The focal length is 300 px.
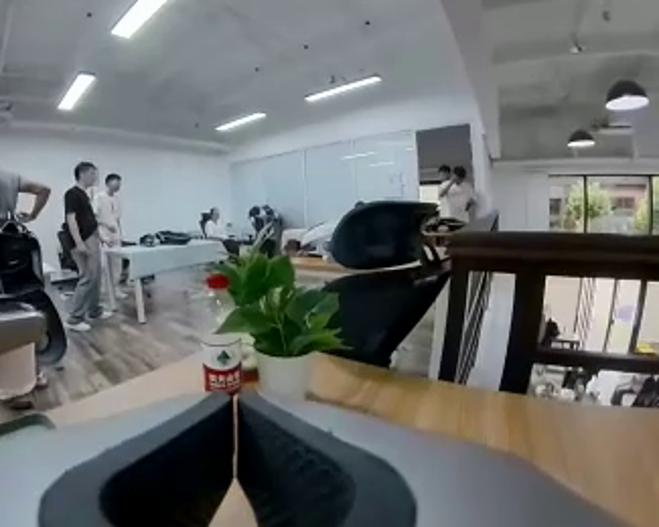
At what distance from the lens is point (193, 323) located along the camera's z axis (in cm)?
295.1

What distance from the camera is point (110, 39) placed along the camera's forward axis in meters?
2.820

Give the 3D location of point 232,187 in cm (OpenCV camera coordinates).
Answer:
(-213.1, -172.8, 653.4)

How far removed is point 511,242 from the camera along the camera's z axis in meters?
0.627

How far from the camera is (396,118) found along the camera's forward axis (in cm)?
510.0

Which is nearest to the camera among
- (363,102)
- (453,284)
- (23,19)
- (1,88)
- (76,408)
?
(76,408)

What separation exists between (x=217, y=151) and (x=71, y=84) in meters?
3.915

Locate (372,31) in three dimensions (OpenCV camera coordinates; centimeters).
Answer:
(81.1, -334.0, 396.7)

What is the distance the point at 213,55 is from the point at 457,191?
4387 mm

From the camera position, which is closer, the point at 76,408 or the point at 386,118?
the point at 76,408

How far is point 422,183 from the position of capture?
5.137 meters

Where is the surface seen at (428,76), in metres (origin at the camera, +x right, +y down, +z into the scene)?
(1.787, -3.019, 4.735)

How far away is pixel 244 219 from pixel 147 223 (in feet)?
7.107

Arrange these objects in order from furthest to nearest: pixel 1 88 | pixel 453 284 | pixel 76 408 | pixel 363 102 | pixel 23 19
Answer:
1. pixel 363 102
2. pixel 1 88
3. pixel 23 19
4. pixel 453 284
5. pixel 76 408

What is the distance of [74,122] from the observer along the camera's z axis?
3.618 m

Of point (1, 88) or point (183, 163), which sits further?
point (183, 163)

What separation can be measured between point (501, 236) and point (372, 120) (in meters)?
5.251

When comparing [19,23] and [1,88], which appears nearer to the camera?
[19,23]

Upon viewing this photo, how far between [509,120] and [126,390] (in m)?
7.741

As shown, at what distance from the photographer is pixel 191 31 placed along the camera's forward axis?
322.4 cm

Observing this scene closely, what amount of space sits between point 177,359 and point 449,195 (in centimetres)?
456.3

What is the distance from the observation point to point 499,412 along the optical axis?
1.639 ft

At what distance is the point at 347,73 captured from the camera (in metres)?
5.367
